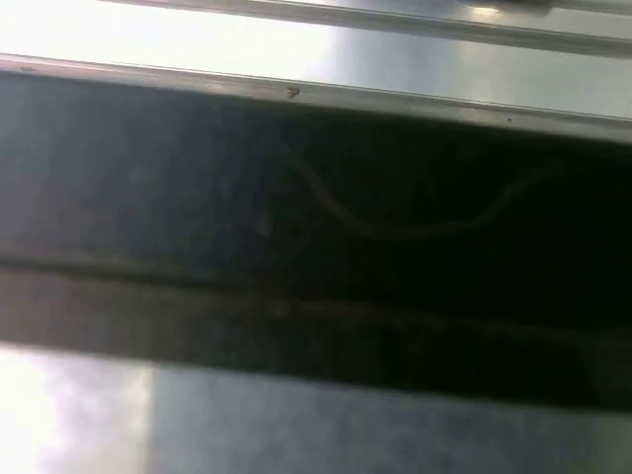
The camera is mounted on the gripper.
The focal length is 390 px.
Estimate how far from the lens the point at (512, 29) is.
A. 91 millimeters
B. 41 millimeters
C. 200 millimeters
C. 200 millimeters
So how far is the point at (107, 46) from the point at (227, 71)?
A. 63 millimeters
B. 133 millimeters
A. 63 millimeters
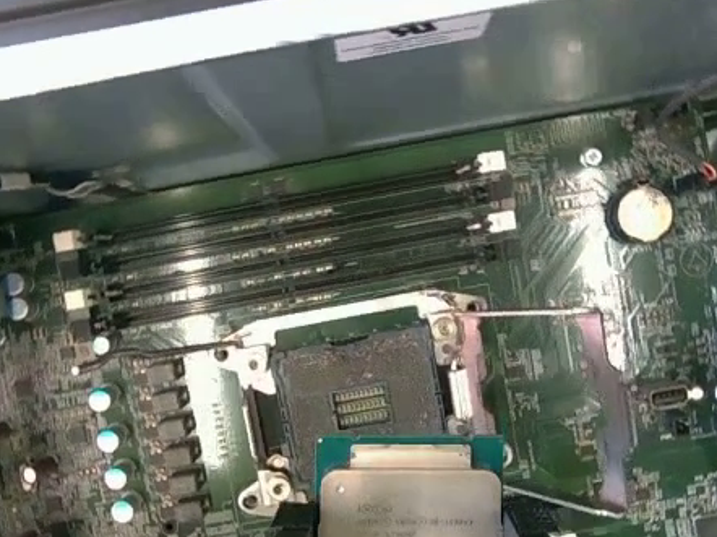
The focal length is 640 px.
Estimate how far from the lens the point at (218, 47) is.
A. 209 millimeters
B. 136 millimeters
C. 321 millimeters
D. 88 millimeters
D. 88 millimeters
So how far is the point at (477, 36) from the point at (313, 270)?
A. 121 millimeters
B. 386 millimeters
C. 262 millimeters
D. 178 millimeters
A. 121 millimeters
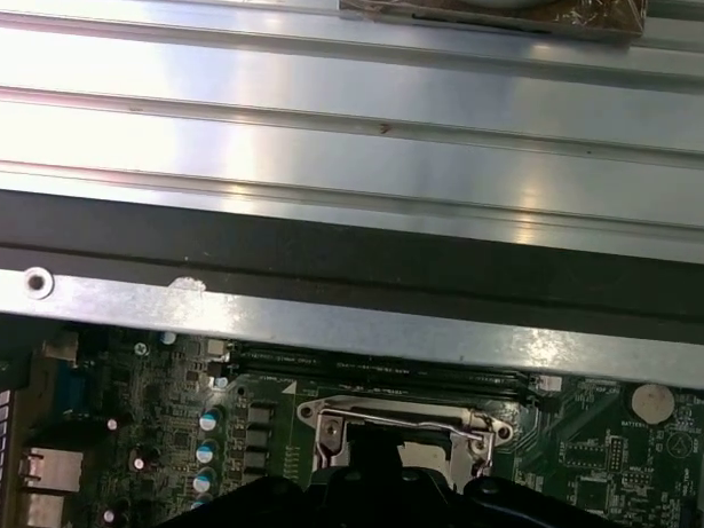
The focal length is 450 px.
Estimate how far from the lens the point at (302, 192) is.
A. 969 millimeters
B. 1904 millimeters
C. 494 millimeters
D. 251 millimeters
D. 251 millimeters
So how far is the point at (479, 138) from the point at (118, 451)?
A. 248 millimeters
B. 456 millimeters
A. 248 millimeters
